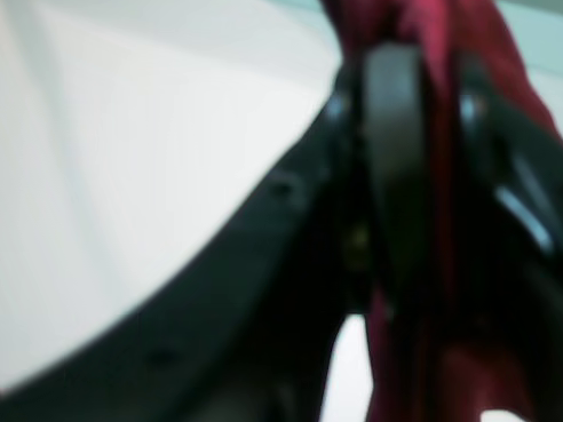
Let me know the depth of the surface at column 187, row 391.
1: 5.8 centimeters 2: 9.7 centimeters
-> 1
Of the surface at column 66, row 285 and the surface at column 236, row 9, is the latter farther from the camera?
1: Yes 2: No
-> 1
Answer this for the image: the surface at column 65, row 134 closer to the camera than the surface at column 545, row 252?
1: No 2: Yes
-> 1
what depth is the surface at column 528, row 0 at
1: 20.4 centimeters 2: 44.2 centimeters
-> 2
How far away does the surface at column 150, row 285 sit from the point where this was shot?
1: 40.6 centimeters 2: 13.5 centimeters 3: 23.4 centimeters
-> 1
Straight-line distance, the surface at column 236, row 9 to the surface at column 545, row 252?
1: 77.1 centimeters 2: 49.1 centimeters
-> 2
